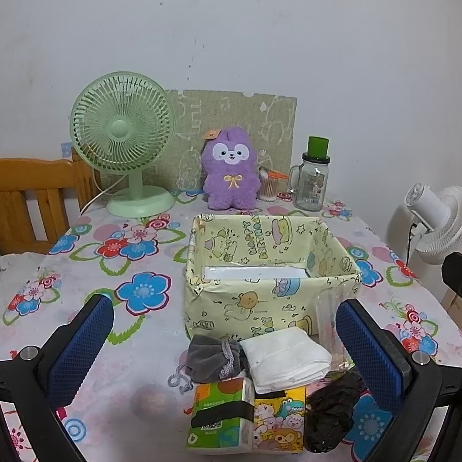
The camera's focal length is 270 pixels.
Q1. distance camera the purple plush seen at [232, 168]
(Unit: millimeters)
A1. 633

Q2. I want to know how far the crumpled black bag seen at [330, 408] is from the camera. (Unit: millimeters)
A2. 179

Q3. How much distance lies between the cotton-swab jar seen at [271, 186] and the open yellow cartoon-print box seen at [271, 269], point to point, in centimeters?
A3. 32.8

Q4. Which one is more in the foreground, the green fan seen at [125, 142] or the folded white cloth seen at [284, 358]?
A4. folded white cloth

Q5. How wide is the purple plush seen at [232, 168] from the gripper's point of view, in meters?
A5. 0.128

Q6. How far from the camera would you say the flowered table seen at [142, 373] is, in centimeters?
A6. 25.2

